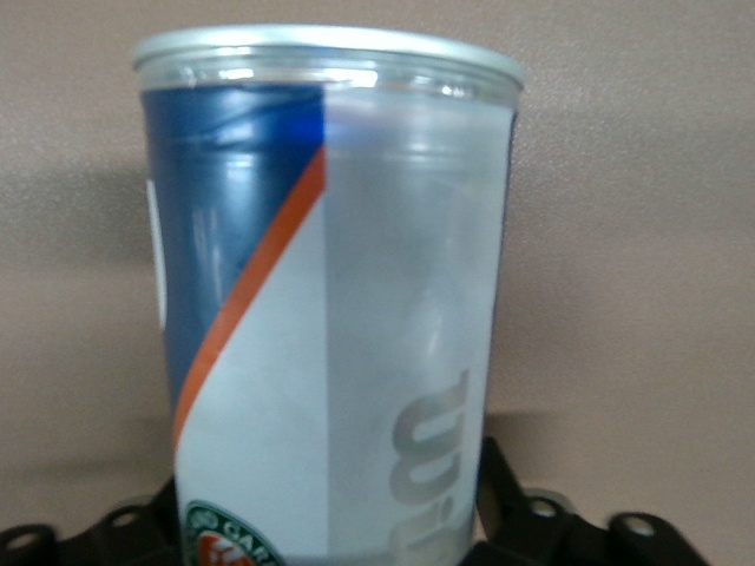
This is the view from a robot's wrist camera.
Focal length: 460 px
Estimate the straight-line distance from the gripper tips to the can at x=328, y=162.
Something like 12.3 centimetres.

